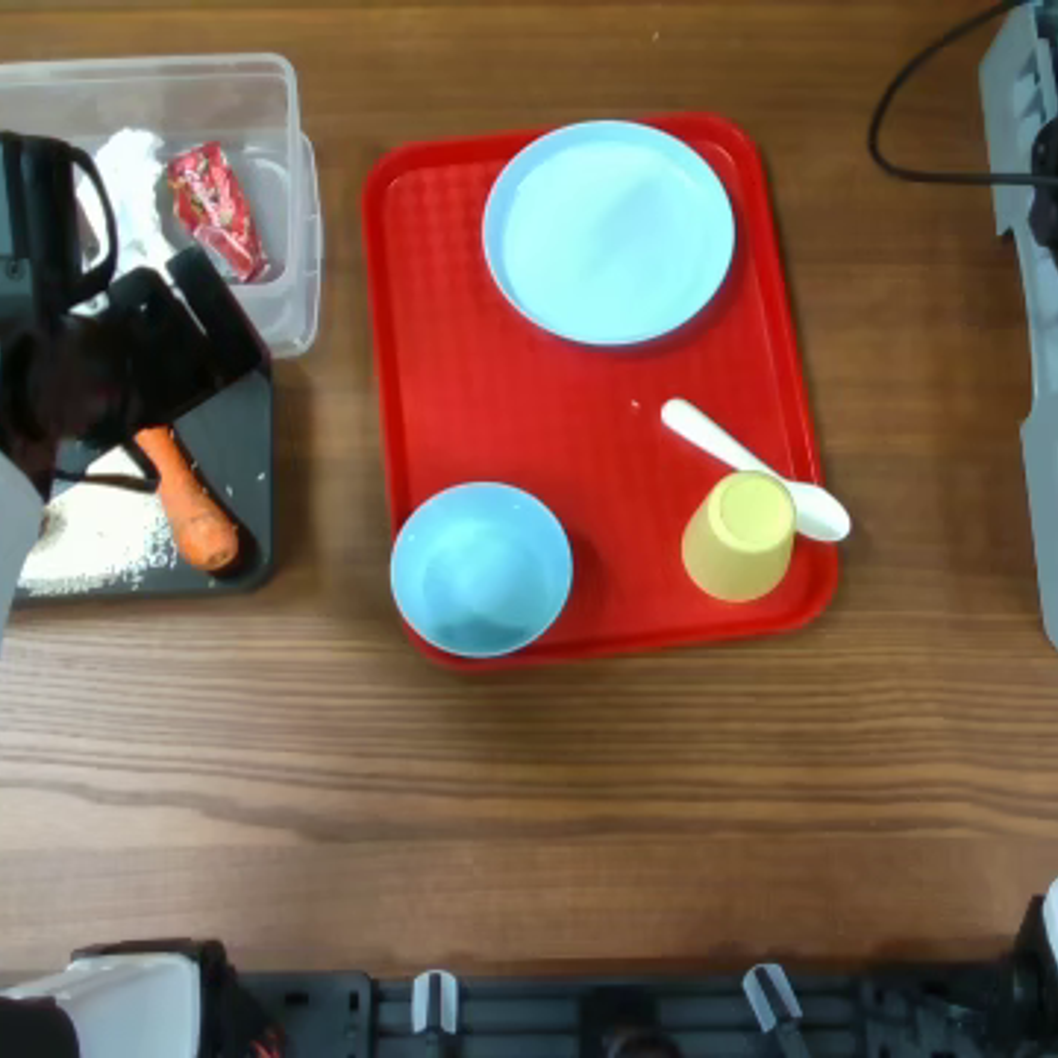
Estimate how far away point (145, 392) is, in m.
0.638
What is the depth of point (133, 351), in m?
0.627
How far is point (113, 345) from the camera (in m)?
0.607
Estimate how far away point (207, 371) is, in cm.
64.8
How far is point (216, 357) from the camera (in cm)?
66.7
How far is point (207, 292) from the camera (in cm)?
66.2
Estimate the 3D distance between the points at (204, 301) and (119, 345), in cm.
6.3
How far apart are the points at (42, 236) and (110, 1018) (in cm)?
33.1
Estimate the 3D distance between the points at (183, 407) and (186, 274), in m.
0.068
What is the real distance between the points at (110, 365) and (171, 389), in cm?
5.6
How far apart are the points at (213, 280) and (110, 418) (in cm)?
9.9
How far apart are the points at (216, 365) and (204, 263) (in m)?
0.055
